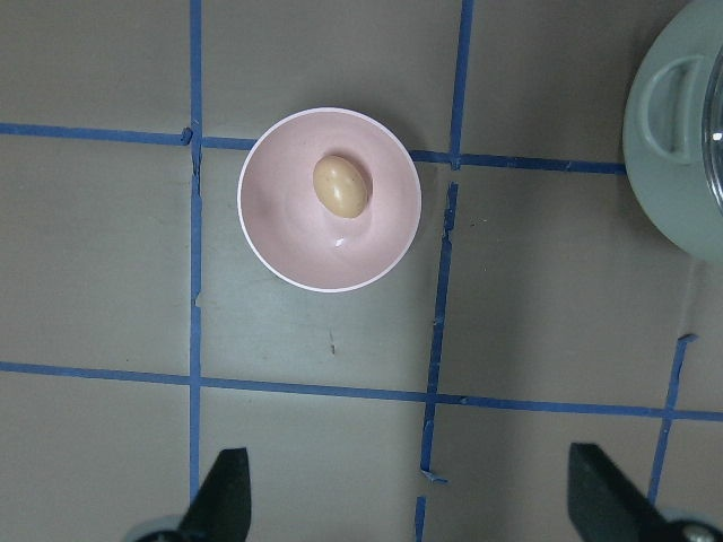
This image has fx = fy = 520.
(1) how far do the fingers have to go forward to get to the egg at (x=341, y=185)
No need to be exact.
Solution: Approximately 30 centimeters.
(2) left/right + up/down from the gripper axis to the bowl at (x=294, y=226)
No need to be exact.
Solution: Left: 8 centimeters, up: 7 centimeters.
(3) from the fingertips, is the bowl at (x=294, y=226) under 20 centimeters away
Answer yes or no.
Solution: No.
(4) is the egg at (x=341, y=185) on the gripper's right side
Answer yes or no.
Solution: No.
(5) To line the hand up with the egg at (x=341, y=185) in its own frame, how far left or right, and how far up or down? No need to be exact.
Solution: Left: 3 centimeters, up: 10 centimeters.
